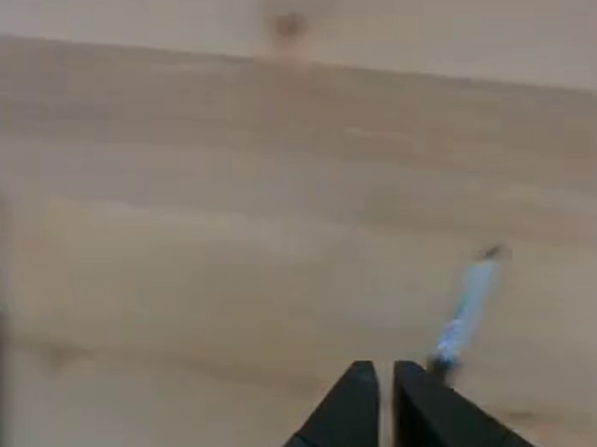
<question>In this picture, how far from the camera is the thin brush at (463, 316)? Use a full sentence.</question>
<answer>The scene depth at the thin brush at (463, 316) is 16.2 cm.</answer>
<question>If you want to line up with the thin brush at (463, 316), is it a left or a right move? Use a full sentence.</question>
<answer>Relative to my fingers, the thin brush at (463, 316) is on my right.</answer>
